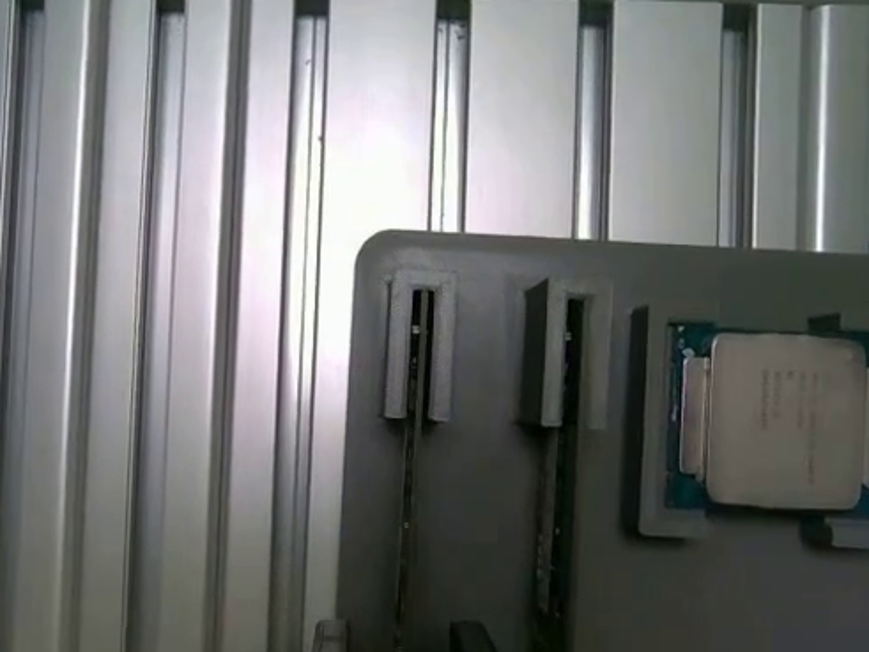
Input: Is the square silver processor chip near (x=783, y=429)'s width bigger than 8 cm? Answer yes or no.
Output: no
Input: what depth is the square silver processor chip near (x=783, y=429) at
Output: 16.7 cm
